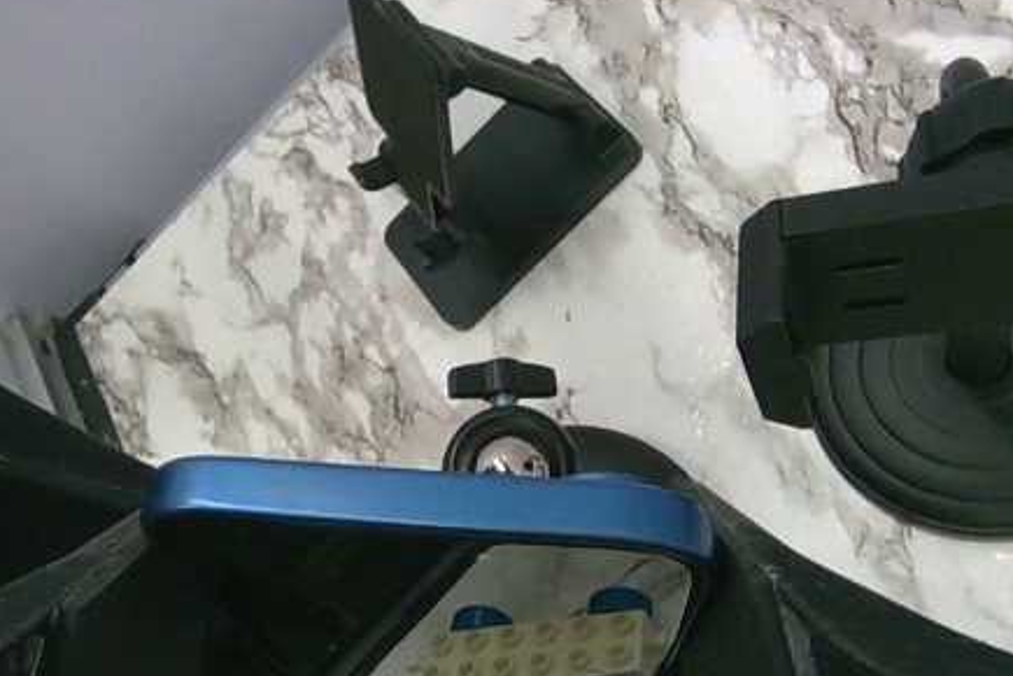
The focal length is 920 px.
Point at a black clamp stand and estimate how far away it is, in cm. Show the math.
Pixel: (492, 203)
Endpoints: (356, 45), (556, 245)
Span in the image = √((556 − 356)² + (245 − 45)²) = 283 px
Physical span ≈ 11.6 cm
Depth = focal length × physical span / span in the image = 920 × 11.6 / 283 = 37.7 cm
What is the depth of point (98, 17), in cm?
46.3
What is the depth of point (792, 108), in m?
0.362
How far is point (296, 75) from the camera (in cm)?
54.4
